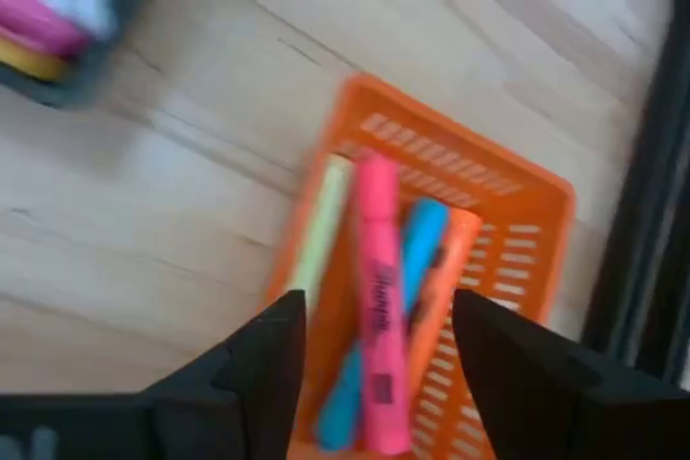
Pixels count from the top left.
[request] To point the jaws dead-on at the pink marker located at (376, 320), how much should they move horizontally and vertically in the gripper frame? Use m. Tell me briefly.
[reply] Move the gripper 0.004m right and 0.038m down.
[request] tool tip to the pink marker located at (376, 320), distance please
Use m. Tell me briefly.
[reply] Distance is 0.066m.
